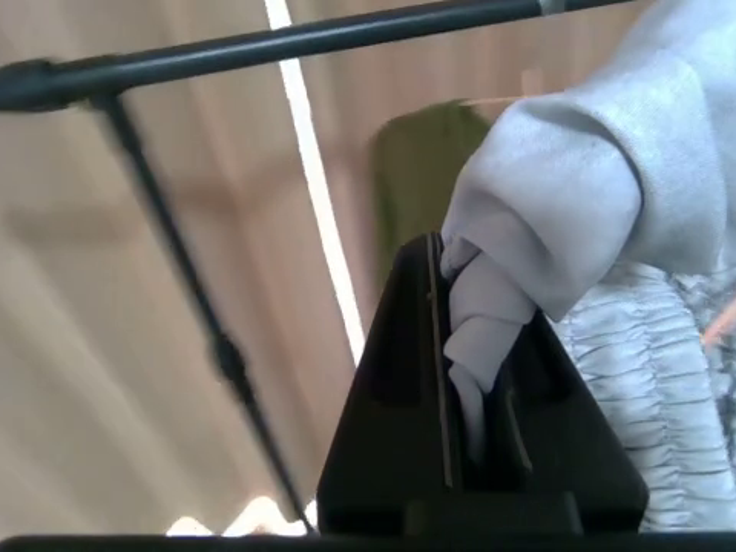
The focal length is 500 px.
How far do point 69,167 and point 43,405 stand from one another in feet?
1.446

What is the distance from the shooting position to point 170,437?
92.3 centimetres

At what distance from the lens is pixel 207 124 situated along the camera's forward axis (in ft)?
1.922

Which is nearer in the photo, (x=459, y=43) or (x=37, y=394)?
(x=459, y=43)

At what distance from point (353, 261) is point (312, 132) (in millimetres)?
209

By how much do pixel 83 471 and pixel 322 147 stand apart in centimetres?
77.5

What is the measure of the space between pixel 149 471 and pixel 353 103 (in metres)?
0.787

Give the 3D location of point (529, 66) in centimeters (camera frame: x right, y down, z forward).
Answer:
(20.0, -25.8, 59.1)

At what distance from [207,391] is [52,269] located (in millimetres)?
308

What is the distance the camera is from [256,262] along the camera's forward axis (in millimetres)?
708

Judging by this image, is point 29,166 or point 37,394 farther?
point 37,394

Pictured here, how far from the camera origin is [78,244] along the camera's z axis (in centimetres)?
66.5

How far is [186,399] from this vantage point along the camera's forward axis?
863mm

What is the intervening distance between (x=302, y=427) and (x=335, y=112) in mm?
611

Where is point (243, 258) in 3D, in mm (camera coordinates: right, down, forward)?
(-170, -24, 704)

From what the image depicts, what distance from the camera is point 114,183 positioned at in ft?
2.017

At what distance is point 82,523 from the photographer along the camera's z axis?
103.6 centimetres

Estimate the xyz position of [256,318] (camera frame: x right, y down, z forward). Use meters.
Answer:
(-0.167, 0.065, 0.776)

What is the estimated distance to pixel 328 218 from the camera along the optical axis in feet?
2.258

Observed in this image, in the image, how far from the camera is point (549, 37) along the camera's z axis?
57.2 cm
